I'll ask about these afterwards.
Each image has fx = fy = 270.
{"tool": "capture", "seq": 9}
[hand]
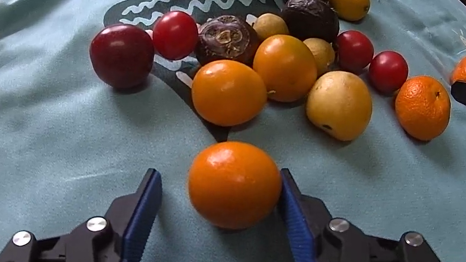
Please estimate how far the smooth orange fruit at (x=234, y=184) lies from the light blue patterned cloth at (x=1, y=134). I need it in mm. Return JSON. {"value_mm": 149}
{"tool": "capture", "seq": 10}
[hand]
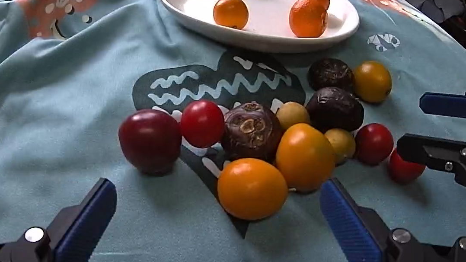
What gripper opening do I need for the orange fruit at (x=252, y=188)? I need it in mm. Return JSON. {"value_mm": 40}
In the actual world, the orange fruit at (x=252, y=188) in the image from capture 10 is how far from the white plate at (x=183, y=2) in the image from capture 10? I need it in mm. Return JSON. {"value_mm": 268}
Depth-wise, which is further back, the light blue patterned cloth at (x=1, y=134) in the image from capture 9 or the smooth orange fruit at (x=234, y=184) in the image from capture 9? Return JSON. {"value": "light blue patterned cloth"}
